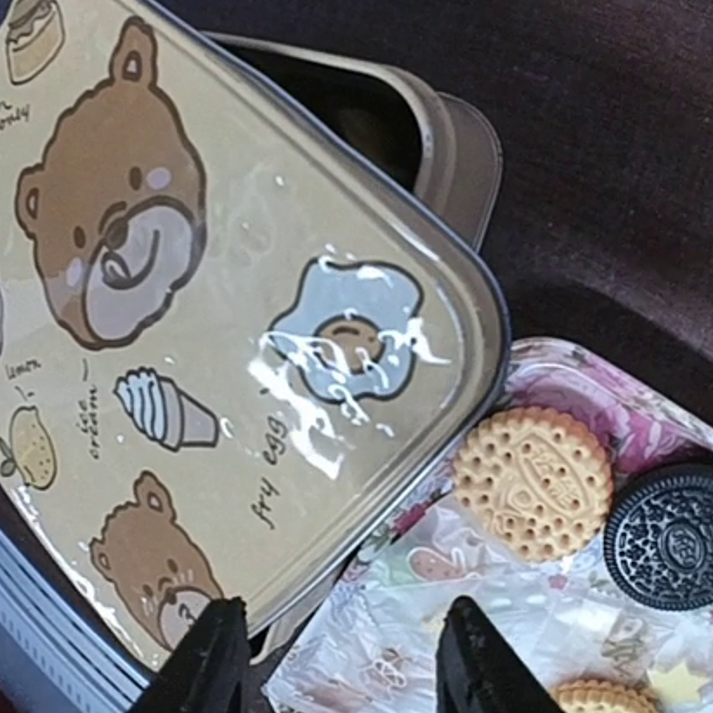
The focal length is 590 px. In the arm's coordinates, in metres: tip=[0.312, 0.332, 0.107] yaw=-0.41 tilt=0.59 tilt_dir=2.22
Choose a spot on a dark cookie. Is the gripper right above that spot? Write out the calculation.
Dark cookie: pixel (682, 535)
Where the gripper would land: (482, 466)
Gap right in the picture ≈ 0.060 m
Gap up in the picture ≈ -0.012 m
Picture right, in the arm's axes = (cos(yaw), sin(yaw)) = (cos(-0.41), sin(-0.41)) = (0.917, -0.399)
Picture up, in the arm's axes = (-sin(yaw), cos(yaw)) = (0.399, 0.917)
Move = gap right * picture right + gap up * picture up = 0.060 * (0.917, -0.399) + (-0.012) * (0.399, 0.917) = (0.050, -0.035) m
Goal = tip + move = (0.312, 0.332) + (0.050, -0.035) = (0.362, 0.297) m
Distance to move = sqrt(0.050^2 + (-0.035)^2) = 0.061 m
Lined up (within 0.02 m)? 0.061 >= 0.02, so no
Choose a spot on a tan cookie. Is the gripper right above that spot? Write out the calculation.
Tan cookie: pixel (533, 470)
Where the gripper would land: (482, 466)
Gap right in the picture ≈ 0.015 m
Gap up in the picture ≈ 0.001 m
Picture right, in the arm's axes = (cos(yaw), sin(yaw)) = (cos(-0.41), sin(-0.41)) = (0.917, -0.399)
Picture up, in the arm's axes = (-sin(yaw), cos(yaw)) = (0.399, 0.917)
Move = gap right * picture right + gap up * picture up = 0.015 * (0.917, -0.399) + 0.001 * (0.399, 0.917) = (0.014, -0.005) m
Goal = tip + move = (0.312, 0.332) + (0.014, -0.005) = (0.326, 0.327) m
Distance to move = sqrt(0.014^2 + (-0.005)^2) = 0.015 m
Lined up (within 0.02 m)? 0.015 < 0.02, so yes
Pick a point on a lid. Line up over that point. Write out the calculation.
Lid: pixel (205, 340)
Where the gripper would land: (482, 466)
Gap right in the picture ≈ -0.050 m
Gap up in the picture ≈ 0.043 m
Picture right, in the arm's axes = (cos(yaw), sin(yaw)) = (cos(-0.41), sin(-0.41)) = (0.917, -0.399)
Picture up, in the arm's axes = (-sin(yaw), cos(yaw)) = (0.399, 0.917)
Move = gap right * picture right + gap up * picture up = -0.050 * (0.917, -0.399) + 0.043 * (0.399, 0.917) = (-0.029, 0.059) m
Goal = tip + move = (0.312, 0.332) + (-0.029, 0.059) = (0.283, 0.391) m
Distance to move = sqrt((-0.029)^2 + 0.059^2) = 0.066 m
Lined up to begin with (within 0.02 m)? 0.066 >= 0.02, so no
